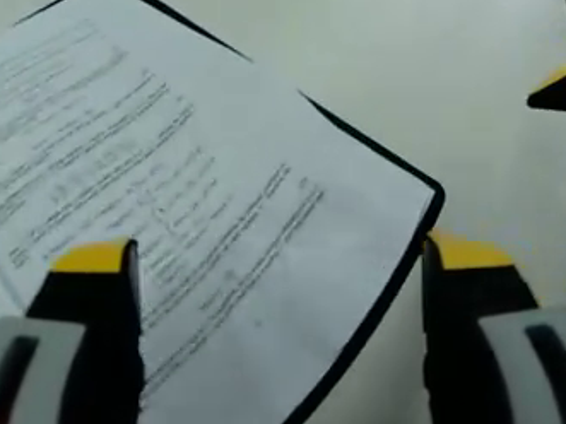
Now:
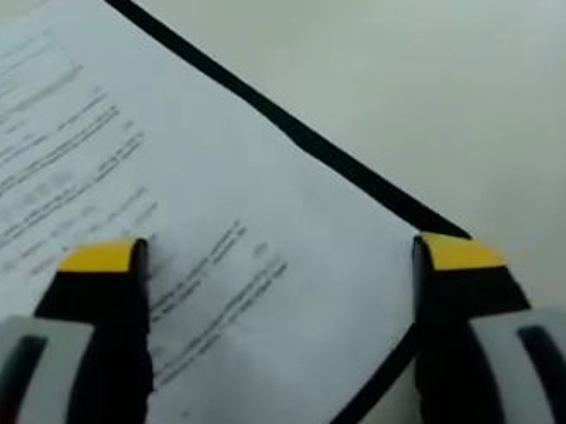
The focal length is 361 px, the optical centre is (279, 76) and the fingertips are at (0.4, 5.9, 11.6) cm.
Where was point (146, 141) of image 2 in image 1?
[197, 110]
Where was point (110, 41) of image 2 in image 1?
[148, 32]
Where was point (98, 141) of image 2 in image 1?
[154, 113]
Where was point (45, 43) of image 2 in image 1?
[85, 32]
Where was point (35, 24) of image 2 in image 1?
[68, 14]
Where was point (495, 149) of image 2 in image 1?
[459, 122]
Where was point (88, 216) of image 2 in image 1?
[156, 174]
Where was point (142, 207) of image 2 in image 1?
[203, 162]
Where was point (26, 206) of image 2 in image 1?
[98, 170]
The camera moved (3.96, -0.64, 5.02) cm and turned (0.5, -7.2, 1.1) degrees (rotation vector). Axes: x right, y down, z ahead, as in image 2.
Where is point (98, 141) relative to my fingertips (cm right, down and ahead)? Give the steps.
In image 1: (154, 113)
Lens distortion: too large to triangulate
Depth by eye ≈ 14.9 cm
Right of the camera ≈ -8.3 cm
Down from the camera ≈ 3.0 cm
From the fingertips = (right, down, depth) − fingertips = (-8.3, 3.0, 14.9) − (0.4, 5.9, 11.6) = (-8.7, -2.9, 3.3) cm
Between the fingers? no
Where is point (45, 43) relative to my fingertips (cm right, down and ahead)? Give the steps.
In image 1: (85, 32)
Lens distortion: too large to triangulate
Depth by eye ≈ 19.7 cm
Right of the camera ≈ -15.1 cm
Down from the camera ≈ -2.1 cm
From the fingertips = (right, down, depth) − fingertips = (-15.1, -2.1, 19.7) − (0.4, 5.9, 11.6) = (-15.5, -8.0, 8.1) cm
Between the fingers? no
